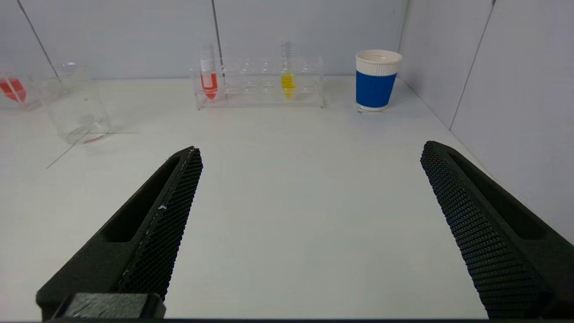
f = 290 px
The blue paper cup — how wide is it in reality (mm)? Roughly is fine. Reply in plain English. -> Around 63 mm across.
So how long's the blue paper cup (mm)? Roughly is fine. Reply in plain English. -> It comes to about 106 mm.
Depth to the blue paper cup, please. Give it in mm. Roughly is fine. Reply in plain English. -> I'd estimate 470 mm.
